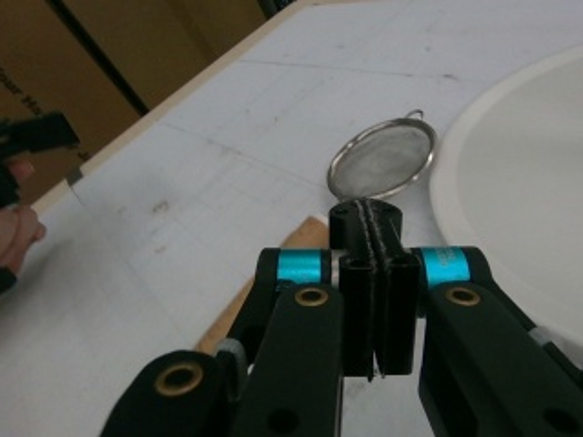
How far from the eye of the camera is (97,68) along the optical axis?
164.2cm

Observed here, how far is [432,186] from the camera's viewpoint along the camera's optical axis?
0.670 ft

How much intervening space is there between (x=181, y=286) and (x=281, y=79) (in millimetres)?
255

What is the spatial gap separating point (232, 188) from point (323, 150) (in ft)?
0.255

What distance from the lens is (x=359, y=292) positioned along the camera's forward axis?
75 millimetres

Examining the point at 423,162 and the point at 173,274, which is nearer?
the point at 423,162

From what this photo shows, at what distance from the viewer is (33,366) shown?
0.895 feet

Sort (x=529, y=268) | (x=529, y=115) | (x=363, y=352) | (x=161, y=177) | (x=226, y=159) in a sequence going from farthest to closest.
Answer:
1. (x=161, y=177)
2. (x=226, y=159)
3. (x=529, y=115)
4. (x=529, y=268)
5. (x=363, y=352)

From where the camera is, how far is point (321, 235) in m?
0.216

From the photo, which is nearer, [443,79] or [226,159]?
[443,79]

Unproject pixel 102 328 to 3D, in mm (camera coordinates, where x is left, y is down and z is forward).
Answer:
(122, 72, 267)

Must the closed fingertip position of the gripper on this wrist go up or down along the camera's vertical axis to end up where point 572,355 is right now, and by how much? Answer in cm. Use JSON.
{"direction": "down", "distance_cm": 4.2}

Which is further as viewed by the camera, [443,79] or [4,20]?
[4,20]

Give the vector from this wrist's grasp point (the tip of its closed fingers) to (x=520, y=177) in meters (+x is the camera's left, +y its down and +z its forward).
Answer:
(-0.093, -0.026, 0.072)

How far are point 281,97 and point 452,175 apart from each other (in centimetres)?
22.9

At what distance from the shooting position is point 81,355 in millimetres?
258

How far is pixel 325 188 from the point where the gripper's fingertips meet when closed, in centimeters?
15.4

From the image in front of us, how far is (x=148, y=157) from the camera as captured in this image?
428 mm

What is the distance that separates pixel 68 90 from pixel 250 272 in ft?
5.594

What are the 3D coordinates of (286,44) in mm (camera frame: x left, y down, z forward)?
(5, -213, 485)

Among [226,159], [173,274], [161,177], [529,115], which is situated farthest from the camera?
[161,177]

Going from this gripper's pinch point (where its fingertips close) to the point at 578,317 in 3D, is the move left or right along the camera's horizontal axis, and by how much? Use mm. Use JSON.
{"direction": "right", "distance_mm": 84}

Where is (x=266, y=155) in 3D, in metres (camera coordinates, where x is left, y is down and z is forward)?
(0.019, -0.051, 0.324)

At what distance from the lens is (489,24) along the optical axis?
31.3 centimetres

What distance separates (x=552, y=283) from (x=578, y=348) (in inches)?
0.98

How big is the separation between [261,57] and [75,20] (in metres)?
1.423

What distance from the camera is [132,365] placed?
0.233 metres
